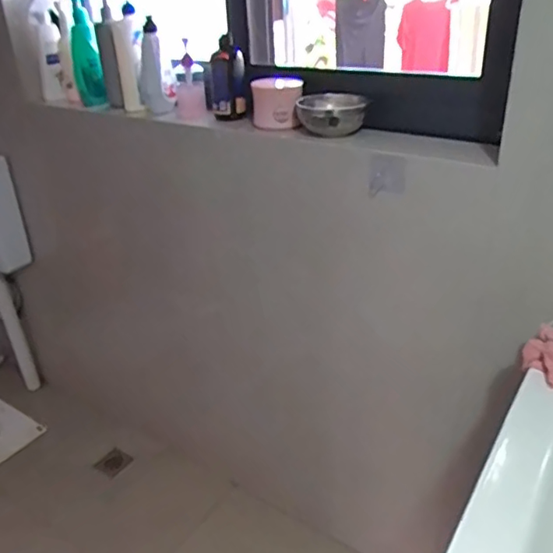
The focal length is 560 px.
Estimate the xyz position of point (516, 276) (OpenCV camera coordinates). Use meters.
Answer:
(0.497, -0.001, 1.158)

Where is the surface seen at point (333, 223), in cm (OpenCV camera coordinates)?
(12.7, -11.9, 124.5)

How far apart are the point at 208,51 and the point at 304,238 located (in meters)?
0.510

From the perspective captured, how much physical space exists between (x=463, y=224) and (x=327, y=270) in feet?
1.297

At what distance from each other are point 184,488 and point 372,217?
1019 millimetres

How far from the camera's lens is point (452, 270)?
3.822 feet

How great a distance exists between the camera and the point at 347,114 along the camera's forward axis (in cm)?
101.1

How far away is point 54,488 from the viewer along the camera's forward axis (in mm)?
1689

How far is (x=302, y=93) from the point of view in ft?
3.639

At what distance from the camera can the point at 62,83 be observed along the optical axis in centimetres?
149.4

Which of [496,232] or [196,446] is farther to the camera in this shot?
[196,446]

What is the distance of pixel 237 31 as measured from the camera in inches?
47.02

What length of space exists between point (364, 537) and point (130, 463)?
0.784 metres

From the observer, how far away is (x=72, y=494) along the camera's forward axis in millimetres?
1676

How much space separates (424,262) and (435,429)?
387 mm

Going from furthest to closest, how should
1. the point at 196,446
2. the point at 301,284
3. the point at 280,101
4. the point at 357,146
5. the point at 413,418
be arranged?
the point at 196,446, the point at 301,284, the point at 413,418, the point at 280,101, the point at 357,146

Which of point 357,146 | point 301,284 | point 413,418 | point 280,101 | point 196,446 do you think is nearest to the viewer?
point 357,146

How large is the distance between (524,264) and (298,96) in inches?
22.69

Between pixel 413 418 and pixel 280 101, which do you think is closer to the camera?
pixel 280 101

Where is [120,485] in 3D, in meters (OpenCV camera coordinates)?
(-0.472, 0.632, 1.693)

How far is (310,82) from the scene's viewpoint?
1096mm

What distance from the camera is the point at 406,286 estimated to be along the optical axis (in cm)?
122.1

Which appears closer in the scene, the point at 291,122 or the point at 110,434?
the point at 291,122
